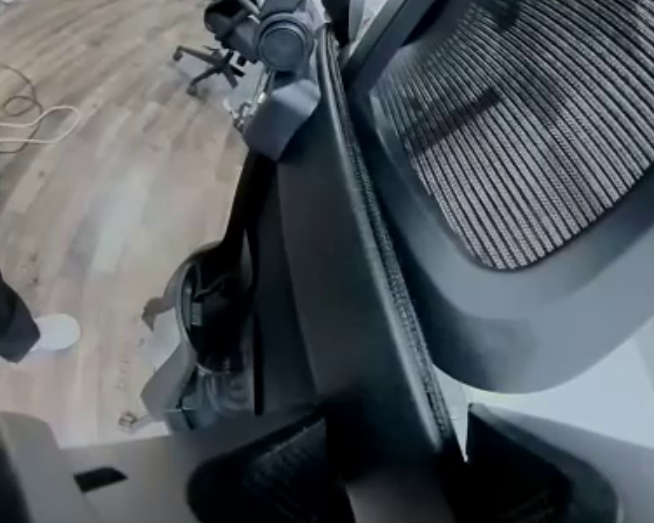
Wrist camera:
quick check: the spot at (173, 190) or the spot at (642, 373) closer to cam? The spot at (642, 373)
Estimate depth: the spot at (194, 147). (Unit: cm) 148 cm
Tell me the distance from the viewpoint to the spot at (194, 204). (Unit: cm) 132 cm
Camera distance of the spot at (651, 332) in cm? 55 cm
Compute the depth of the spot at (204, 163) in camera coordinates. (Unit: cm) 149 cm
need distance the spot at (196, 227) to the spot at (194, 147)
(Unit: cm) 55 cm
